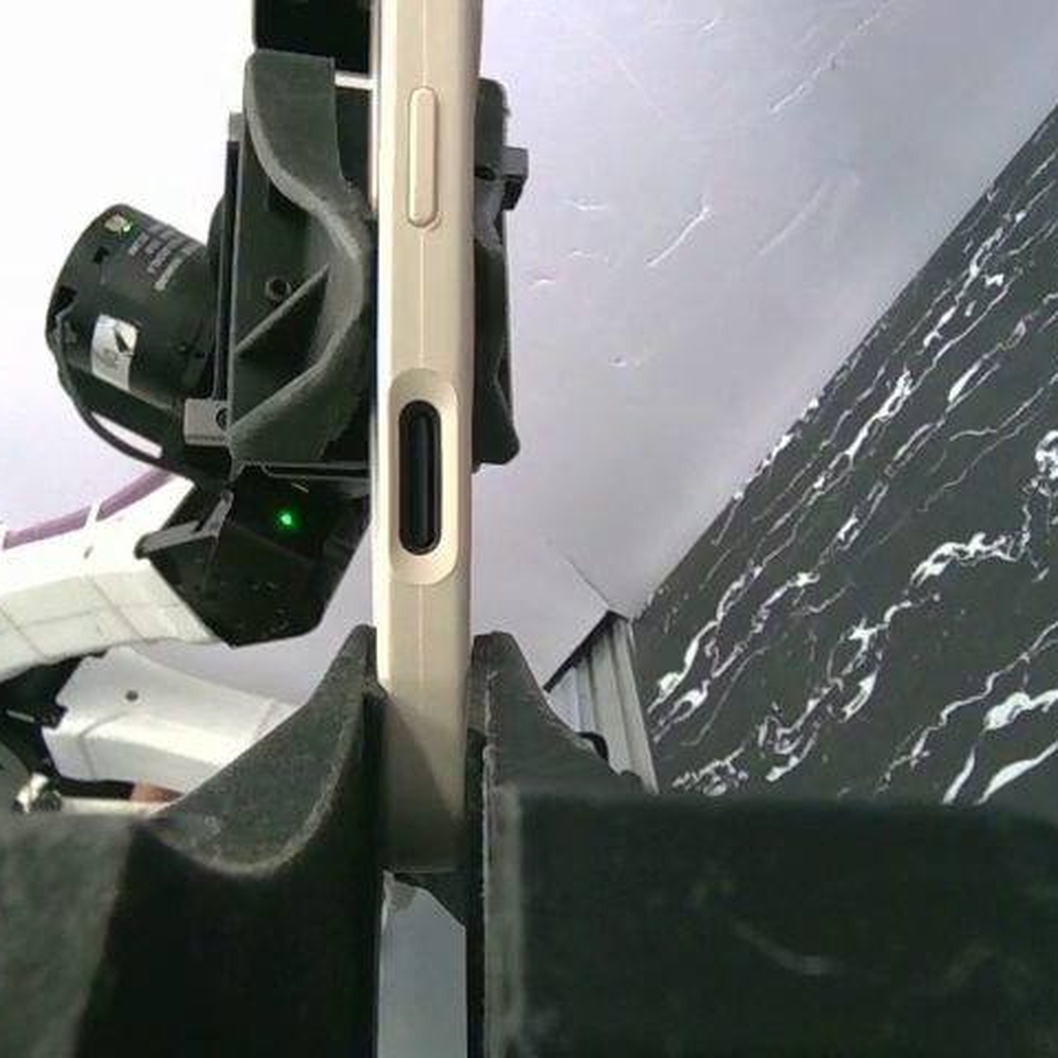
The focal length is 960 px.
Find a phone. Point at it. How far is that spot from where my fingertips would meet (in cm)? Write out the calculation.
Where the fingertips would meet: at (436, 652), depth ~ 14.9 cm
Phone: at (417, 232), depth ~ 11.3 cm
Forward = object depth - fingertip depth = 11.3 - 14.9 = -3.6 cm
Right of the fingertips ~ 0.0 cm
Down from the fingertips ~ -5.4 cm
Distance = sqrt(forward**2 + right**2 + down**2) = sqrt((-3.6)**2 + 0.0**2 + (-5.4)**2) = 6.5 cm
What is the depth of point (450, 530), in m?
0.115
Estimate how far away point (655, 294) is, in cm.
68.9
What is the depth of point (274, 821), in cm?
7.7
